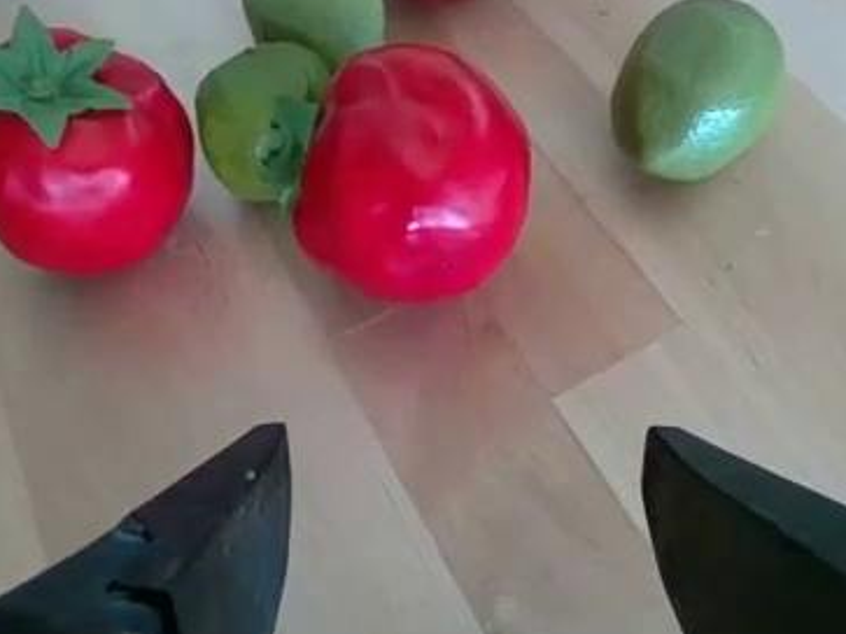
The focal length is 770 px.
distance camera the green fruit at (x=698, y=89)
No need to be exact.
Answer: 220 millimetres
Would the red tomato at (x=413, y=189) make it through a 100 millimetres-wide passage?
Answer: Yep
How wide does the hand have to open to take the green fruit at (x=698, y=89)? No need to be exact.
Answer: 58 millimetres
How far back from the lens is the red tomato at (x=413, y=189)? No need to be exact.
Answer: 187 millimetres
